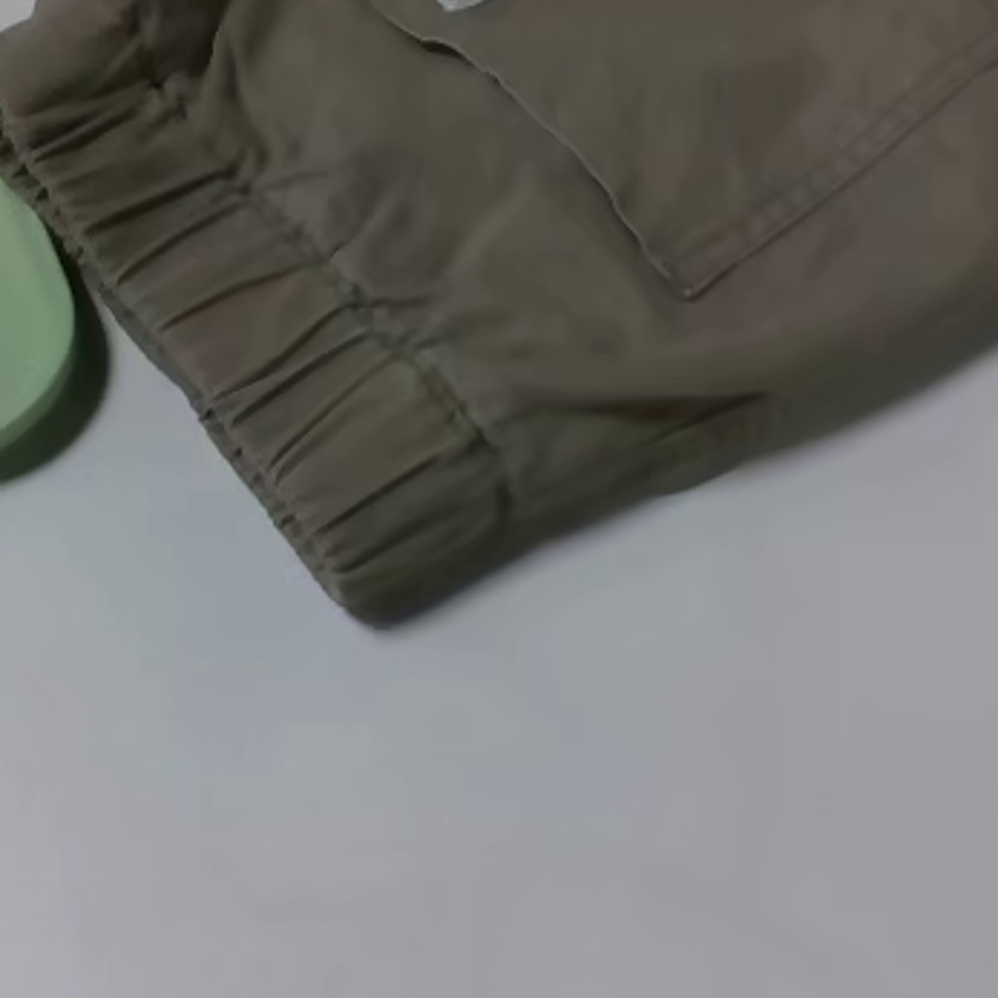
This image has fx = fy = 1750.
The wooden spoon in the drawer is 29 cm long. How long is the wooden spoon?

The wooden spoon is 29 cm long.

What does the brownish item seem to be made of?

It seems to be made of woven fabric.

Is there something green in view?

Yes, part of a rounded green object is visible at the left edge.

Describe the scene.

A brownish-olive garment with a gathered elastic edge and a stitched pocket lies on a plain, pale grey surface. Part of a smooth, rounded green object shows at the left edge. The lower part of the view is empty.

